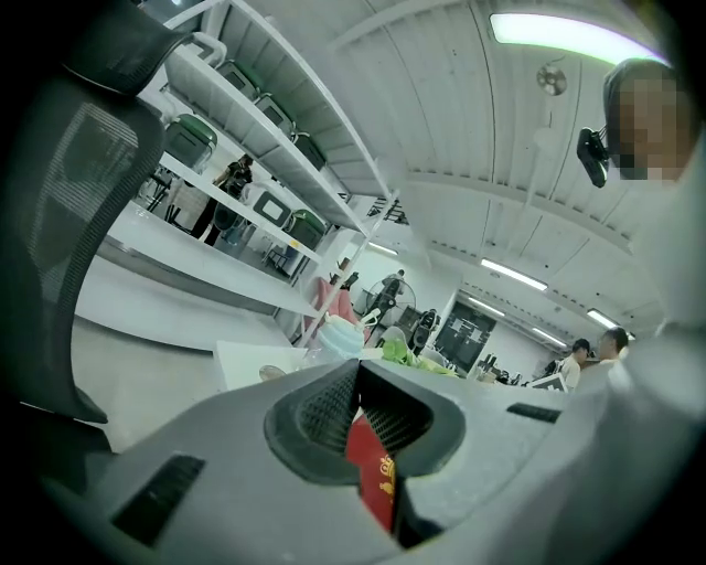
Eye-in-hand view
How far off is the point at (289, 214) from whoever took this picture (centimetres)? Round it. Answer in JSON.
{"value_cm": 101}

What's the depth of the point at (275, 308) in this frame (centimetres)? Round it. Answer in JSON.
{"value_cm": 173}

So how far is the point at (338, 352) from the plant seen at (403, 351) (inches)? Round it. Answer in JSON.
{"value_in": 6}

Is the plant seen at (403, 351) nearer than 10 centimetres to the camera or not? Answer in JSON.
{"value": false}

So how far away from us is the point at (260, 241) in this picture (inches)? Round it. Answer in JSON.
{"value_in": 155}

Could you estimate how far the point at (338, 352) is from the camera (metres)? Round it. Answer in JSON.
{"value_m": 0.27}

